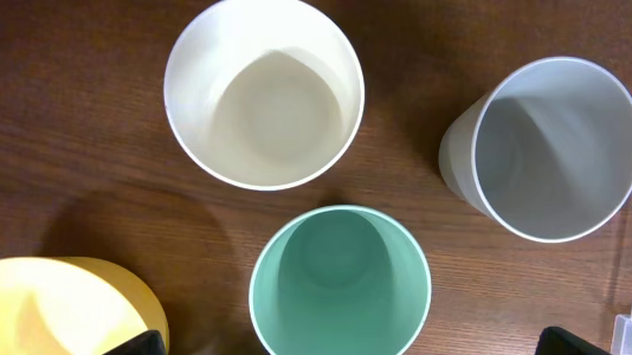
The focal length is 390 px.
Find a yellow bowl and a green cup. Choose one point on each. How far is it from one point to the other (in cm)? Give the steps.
Yellow bowl: pixel (64, 307), depth ≈ 23.6 cm
Green cup: pixel (340, 284), depth ≈ 24.6 cm
Gap across the image ≈ 17.2 cm
Depth gap = 24.6 − 23.6 = 1.0 cm
Distance = √(gap across the image² + depth gap²) = √(17.2² + 1.0²) = 17.2 cm
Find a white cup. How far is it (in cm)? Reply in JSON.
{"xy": [264, 92], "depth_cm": 22.7}
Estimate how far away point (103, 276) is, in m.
0.202
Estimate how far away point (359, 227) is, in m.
0.240
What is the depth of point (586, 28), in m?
0.239
